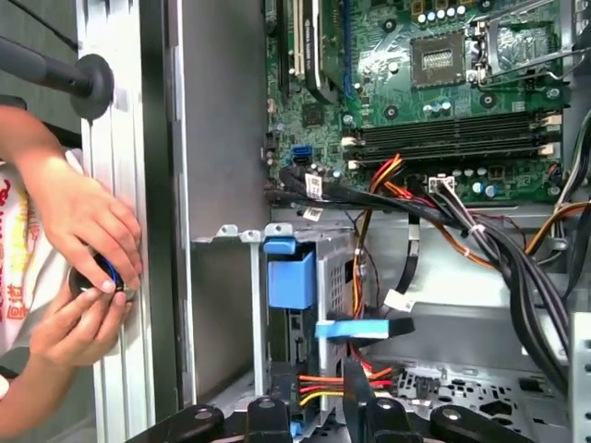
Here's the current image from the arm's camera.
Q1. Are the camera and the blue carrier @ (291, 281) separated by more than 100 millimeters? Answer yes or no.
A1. Yes.

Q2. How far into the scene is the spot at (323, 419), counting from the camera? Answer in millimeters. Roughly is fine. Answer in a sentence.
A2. The picture puts the spot at (323, 419) at a depth of 218 millimeters.

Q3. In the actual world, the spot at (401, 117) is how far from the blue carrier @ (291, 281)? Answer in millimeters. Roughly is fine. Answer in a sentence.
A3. The direct distance between the spot at (401, 117) and the blue carrier @ (291, 281) works out to 187 millimeters.

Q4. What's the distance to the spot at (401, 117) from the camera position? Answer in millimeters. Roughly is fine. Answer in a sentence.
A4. The depth at the spot at (401, 117) is 311 millimeters.

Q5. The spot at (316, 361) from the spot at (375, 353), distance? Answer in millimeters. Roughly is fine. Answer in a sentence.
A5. The actual distance between the spot at (316, 361) and the spot at (375, 353) is close to 153 millimeters.

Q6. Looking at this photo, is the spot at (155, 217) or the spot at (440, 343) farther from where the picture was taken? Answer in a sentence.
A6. Of the pair the spot at (155, 217) and the spot at (440, 343), the one farther out is the spot at (440, 343).

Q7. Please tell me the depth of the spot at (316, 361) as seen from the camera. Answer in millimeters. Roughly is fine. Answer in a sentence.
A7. The picture puts the spot at (316, 361) at a depth of 214 millimeters.

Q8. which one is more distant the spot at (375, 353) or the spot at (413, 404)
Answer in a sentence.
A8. When the spot at (375, 353) and the spot at (413, 404) are compared by camera distance, the farther is the spot at (375, 353).

